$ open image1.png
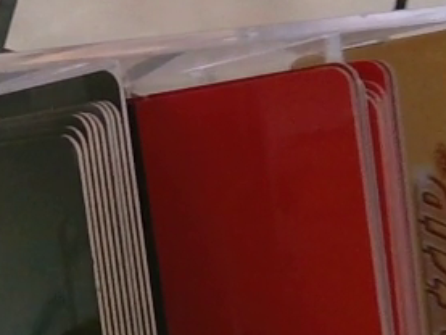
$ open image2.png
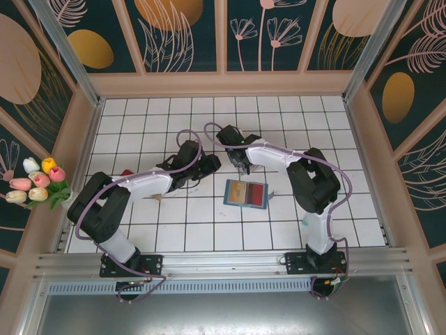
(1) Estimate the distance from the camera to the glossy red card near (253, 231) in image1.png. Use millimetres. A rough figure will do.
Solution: 95 mm
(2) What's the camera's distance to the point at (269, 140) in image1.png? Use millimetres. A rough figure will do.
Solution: 95 mm
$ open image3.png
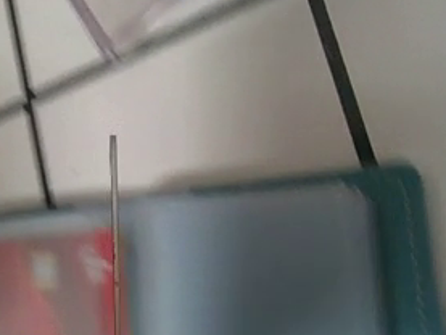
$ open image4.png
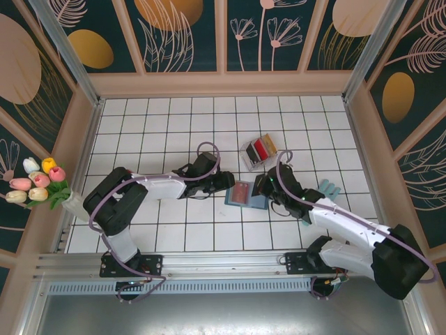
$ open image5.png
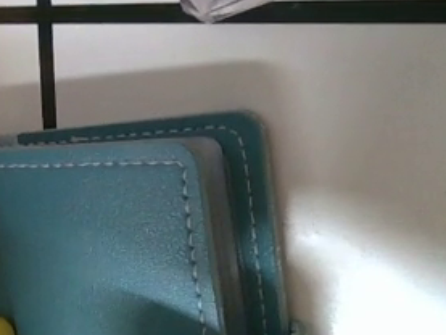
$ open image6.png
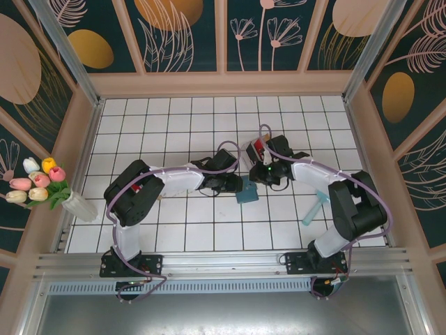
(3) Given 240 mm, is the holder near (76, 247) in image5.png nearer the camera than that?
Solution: yes
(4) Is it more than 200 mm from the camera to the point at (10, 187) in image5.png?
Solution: no
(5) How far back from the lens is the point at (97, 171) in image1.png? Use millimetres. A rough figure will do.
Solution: 84 mm
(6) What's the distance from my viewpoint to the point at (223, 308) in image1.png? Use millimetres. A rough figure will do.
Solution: 96 mm
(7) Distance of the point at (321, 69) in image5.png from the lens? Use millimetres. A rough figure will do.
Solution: 115 mm
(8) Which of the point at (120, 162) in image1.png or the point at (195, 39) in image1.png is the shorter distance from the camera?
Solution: the point at (120, 162) in image1.png
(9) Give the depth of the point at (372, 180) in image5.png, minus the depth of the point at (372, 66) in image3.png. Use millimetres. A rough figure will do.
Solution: -52 mm
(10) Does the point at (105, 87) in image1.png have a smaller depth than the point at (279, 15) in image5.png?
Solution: yes
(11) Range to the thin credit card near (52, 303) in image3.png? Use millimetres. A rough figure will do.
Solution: 187 mm
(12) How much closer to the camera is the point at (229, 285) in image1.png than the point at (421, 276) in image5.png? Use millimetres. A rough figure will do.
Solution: 21 mm
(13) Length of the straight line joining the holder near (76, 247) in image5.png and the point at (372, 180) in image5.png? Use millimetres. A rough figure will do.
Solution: 56 mm
